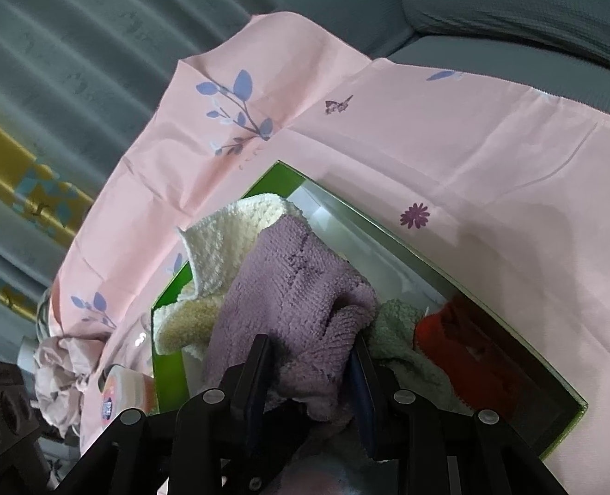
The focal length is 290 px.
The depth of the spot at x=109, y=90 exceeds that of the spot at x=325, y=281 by 57.0 centimeters.
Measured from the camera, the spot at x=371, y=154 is 30.0 centimeters away.
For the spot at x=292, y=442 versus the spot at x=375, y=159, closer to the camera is the spot at x=292, y=442.
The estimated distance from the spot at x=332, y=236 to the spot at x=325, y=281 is 14.4 centimeters.
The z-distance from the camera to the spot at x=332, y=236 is 26.0 centimeters.
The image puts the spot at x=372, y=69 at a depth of 43.4 centimeters.
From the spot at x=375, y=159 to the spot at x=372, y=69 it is 27.2 centimeters.
